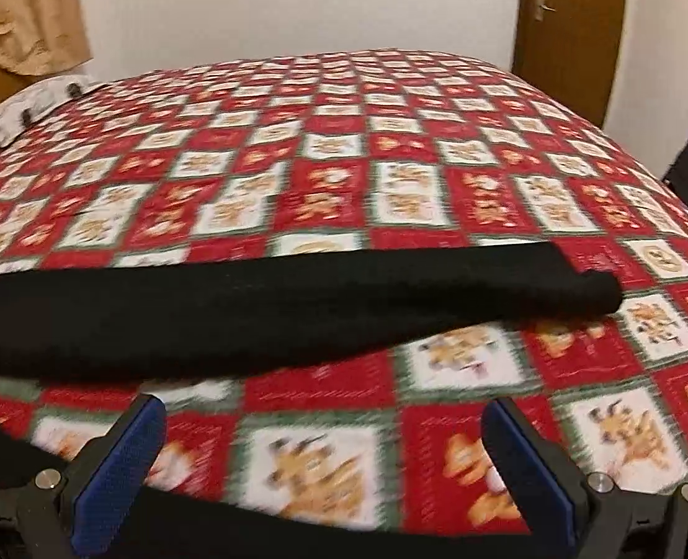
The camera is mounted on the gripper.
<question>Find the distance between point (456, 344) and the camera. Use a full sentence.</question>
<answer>Point (456, 344) lies at roughly 25.3 cm from the camera.</answer>
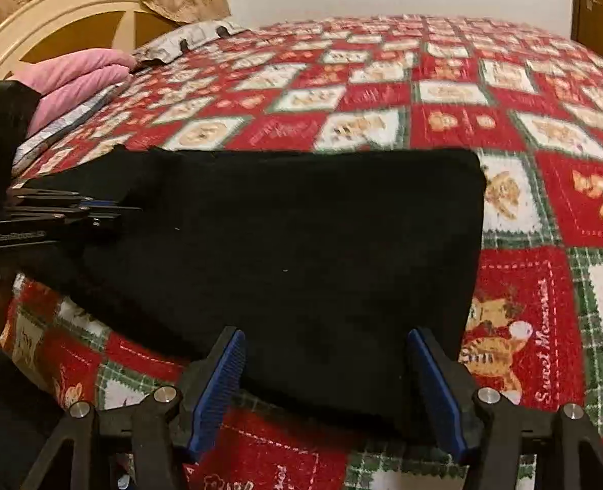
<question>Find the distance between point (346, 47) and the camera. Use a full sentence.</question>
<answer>Point (346, 47) lies at roughly 57.4 cm from the camera.</answer>
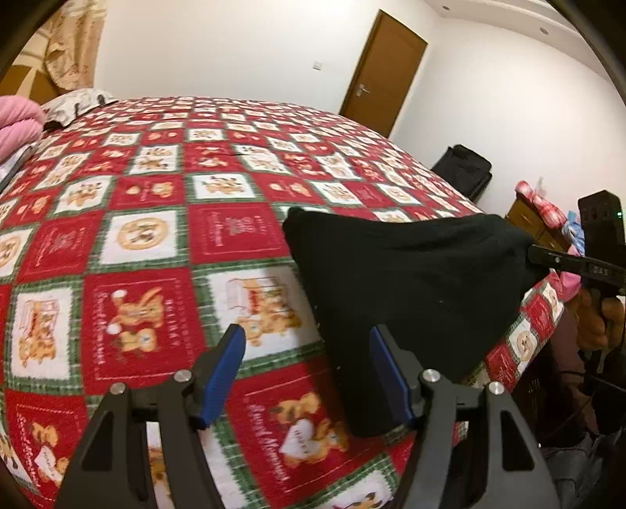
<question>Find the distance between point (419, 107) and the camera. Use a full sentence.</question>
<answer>Point (419, 107) lies at roughly 230.7 cm from the camera.</answer>
